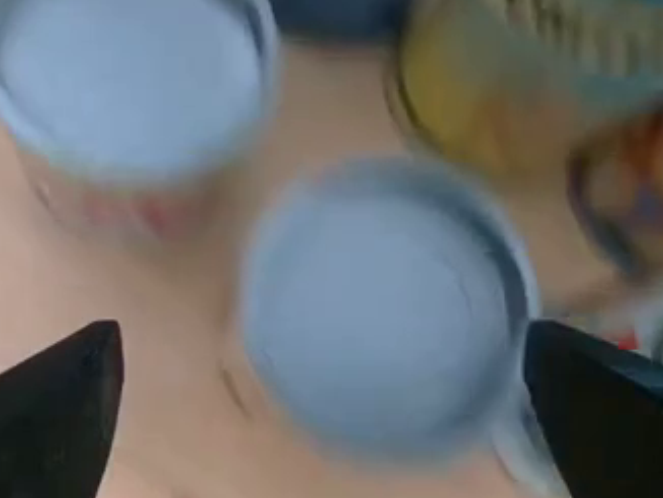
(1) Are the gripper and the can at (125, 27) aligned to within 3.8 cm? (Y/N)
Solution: N
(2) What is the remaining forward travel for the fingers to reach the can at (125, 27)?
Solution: 5.4 cm
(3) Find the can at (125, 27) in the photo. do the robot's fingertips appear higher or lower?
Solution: lower
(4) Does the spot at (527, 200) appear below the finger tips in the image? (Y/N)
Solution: N
